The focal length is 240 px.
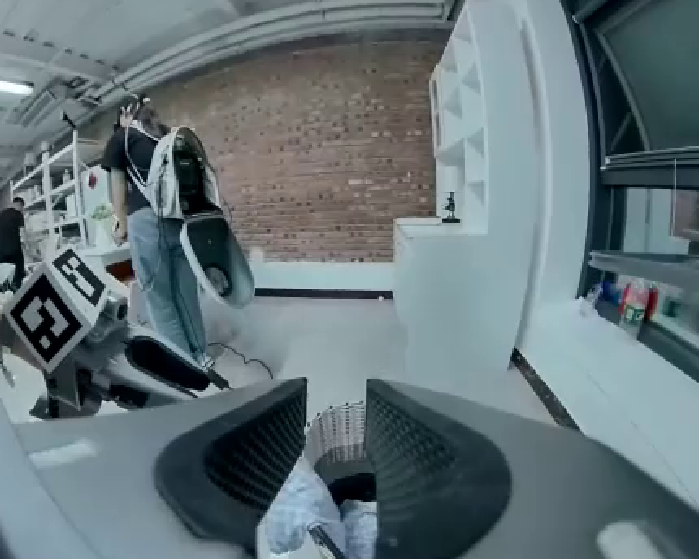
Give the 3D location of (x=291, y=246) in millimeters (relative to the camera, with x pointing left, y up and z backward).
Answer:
(539, 310, -2240)

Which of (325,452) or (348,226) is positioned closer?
(325,452)

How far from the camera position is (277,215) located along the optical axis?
7.100 feet

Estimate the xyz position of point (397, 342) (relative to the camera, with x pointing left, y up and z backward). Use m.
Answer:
(-0.315, -0.412, -1.600)

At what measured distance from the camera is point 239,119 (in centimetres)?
190.6

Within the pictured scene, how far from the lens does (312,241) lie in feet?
7.243

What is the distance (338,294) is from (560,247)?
1753 mm

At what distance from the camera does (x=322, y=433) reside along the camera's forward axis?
0.570 metres

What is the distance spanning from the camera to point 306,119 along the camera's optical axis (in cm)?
187.4

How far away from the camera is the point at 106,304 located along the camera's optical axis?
0.535 feet

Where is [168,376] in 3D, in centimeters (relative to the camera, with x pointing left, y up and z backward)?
(19.9, -11.3, -22.8)

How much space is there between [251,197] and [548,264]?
2301 millimetres

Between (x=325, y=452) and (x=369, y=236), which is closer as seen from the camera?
(x=325, y=452)

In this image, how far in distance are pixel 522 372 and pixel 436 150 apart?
1.601 m

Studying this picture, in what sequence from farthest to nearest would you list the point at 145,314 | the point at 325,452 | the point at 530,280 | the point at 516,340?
1. the point at 145,314
2. the point at 516,340
3. the point at 530,280
4. the point at 325,452

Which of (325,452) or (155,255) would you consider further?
(155,255)

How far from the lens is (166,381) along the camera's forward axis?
185 mm

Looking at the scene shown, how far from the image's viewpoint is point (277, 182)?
2.073 m

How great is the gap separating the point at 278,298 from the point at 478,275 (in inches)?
71.90

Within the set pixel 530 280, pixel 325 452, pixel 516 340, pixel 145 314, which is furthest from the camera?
pixel 145 314

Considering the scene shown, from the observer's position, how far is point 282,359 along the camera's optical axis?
1.424 m

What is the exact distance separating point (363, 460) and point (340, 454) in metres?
0.077

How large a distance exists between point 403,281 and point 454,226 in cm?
54.1
